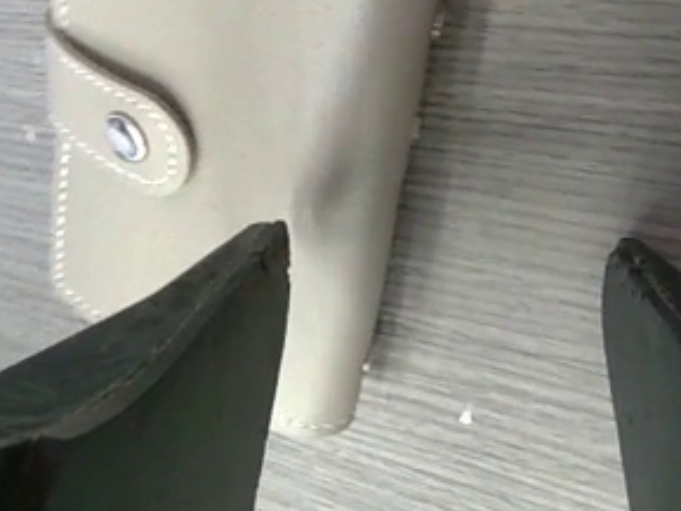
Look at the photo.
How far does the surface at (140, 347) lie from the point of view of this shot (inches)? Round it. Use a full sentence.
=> Relative to the camera, the surface at (140, 347) sits at a depth of 4 inches.
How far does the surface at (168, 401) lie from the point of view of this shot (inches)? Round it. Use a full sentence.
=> Relative to the camera, the surface at (168, 401) sits at a depth of 4 inches.
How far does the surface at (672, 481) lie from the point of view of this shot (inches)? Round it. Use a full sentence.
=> Relative to the camera, the surface at (672, 481) sits at a depth of 4 inches.
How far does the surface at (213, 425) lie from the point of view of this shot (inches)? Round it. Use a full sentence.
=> Relative to the camera, the surface at (213, 425) sits at a depth of 4 inches.
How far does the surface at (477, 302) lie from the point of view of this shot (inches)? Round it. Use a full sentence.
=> Relative to the camera, the surface at (477, 302) sits at a depth of 7 inches.
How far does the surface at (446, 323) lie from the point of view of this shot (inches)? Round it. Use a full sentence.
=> Relative to the camera, the surface at (446, 323) sits at a depth of 7 inches.
